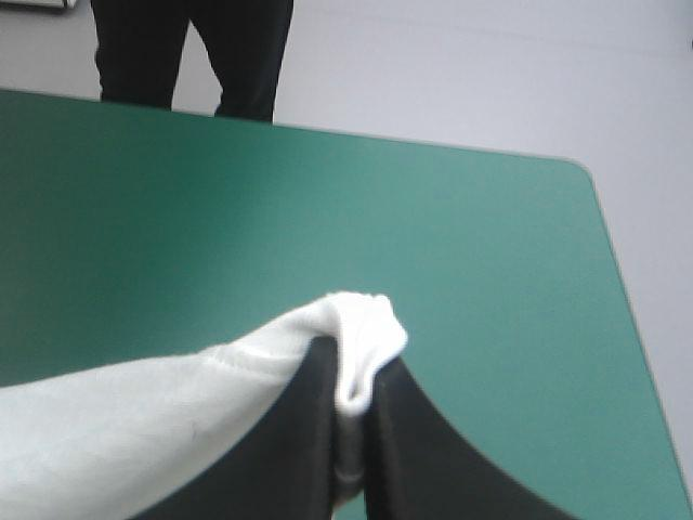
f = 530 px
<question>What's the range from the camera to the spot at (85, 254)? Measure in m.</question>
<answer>0.571</answer>
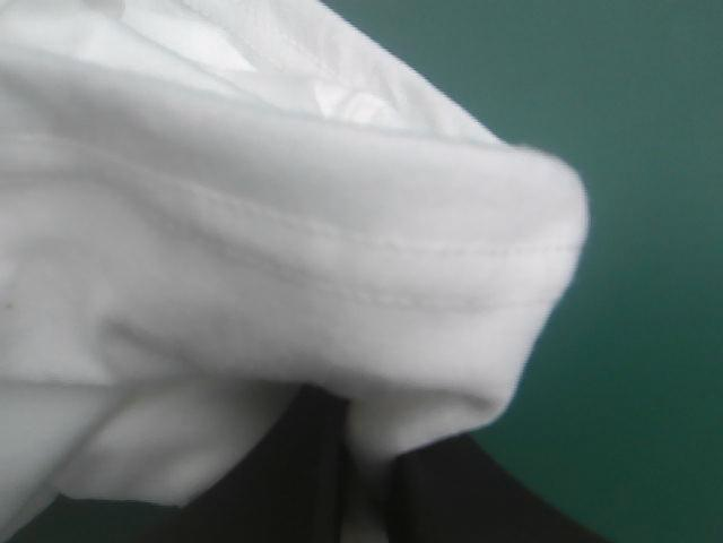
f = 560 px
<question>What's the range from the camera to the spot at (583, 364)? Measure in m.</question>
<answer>0.186</answer>
